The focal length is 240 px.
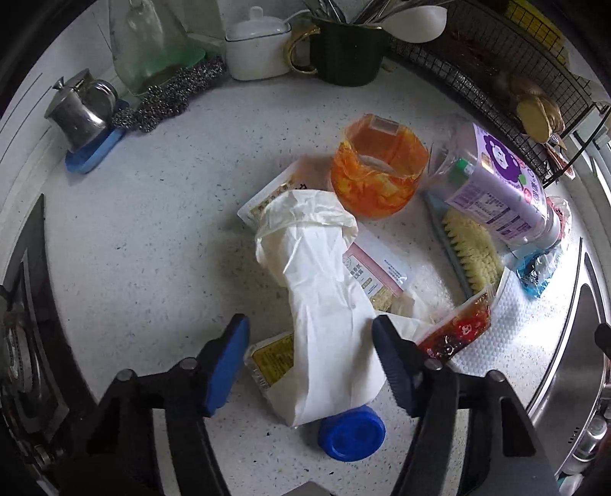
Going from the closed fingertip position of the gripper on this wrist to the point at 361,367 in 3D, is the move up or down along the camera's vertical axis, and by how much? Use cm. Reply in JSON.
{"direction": "down", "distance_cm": 2.0}

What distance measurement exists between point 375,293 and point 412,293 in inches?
1.16

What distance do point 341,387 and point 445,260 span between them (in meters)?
0.130

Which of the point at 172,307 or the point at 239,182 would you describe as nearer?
the point at 172,307

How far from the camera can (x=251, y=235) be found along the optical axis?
0.548ft

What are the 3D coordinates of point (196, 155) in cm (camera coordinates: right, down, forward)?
(-10.6, -9.5, 18.7)

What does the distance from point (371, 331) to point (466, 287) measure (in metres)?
0.106

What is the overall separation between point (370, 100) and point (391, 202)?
0.154 meters

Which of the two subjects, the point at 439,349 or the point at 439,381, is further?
the point at 439,349

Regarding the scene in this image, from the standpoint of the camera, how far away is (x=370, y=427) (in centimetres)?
11.7

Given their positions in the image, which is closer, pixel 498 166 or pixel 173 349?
pixel 498 166

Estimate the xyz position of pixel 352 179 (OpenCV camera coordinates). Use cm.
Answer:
(2.7, -4.7, 13.7)

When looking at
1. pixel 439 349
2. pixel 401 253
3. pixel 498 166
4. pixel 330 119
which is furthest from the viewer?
pixel 330 119

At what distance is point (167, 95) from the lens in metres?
0.179

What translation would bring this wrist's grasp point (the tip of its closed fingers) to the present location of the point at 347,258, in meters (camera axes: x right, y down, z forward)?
(0.027, -0.033, 0.032)

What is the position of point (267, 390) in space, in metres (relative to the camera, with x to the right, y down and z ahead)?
(-0.027, 0.087, 0.131)

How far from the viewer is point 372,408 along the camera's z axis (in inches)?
5.36

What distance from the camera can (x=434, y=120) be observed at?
0.684 feet

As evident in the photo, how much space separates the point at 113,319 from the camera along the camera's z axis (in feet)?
0.476

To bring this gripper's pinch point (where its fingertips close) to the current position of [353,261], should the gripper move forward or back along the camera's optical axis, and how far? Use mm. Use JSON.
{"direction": "forward", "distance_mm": 32}

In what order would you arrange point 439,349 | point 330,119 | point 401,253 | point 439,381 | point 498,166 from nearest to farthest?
point 439,381 < point 498,166 < point 439,349 < point 401,253 < point 330,119

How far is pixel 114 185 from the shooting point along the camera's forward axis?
0.179 metres

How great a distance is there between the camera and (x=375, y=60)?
184 millimetres

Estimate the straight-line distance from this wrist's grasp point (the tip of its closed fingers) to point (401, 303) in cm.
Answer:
7.0

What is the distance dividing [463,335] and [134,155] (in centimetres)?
35.1

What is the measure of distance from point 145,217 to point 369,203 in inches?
7.37

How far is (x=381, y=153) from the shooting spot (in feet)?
0.544
